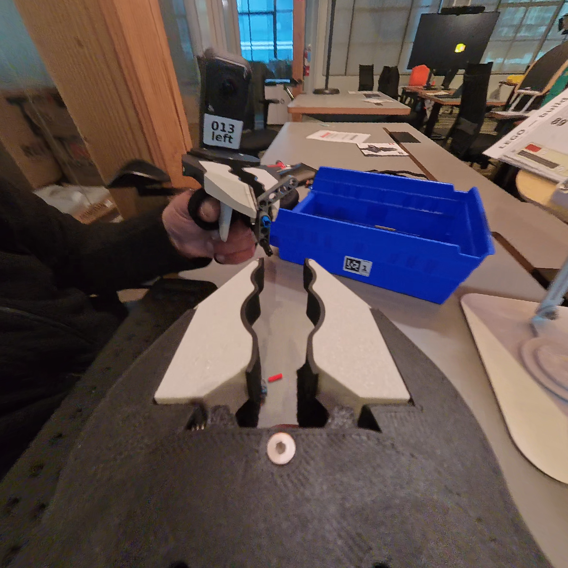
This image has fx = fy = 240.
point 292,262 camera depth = 16.6 inches
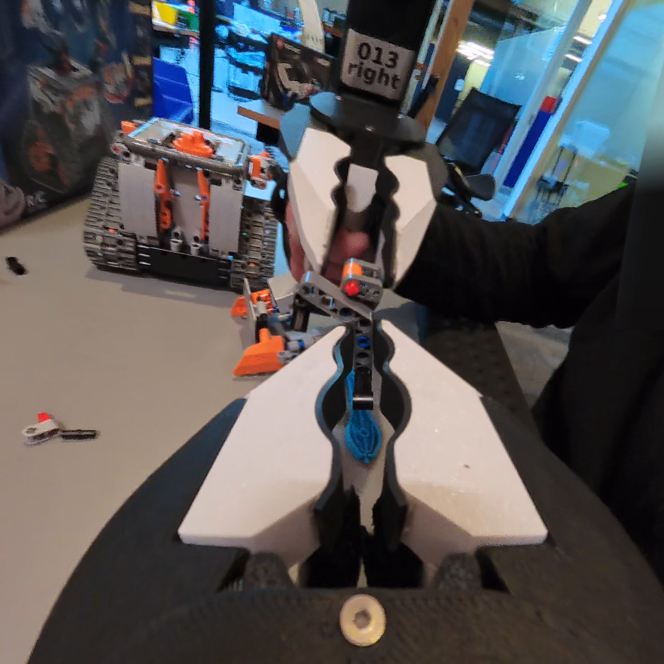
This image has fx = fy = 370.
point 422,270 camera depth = 14.3 inches
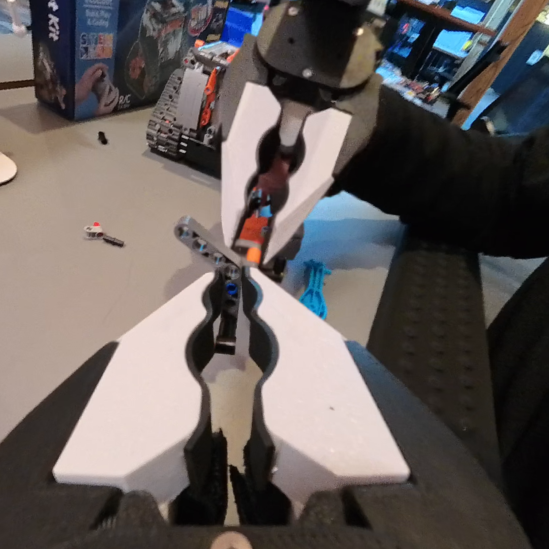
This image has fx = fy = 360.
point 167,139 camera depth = 16.0 inches
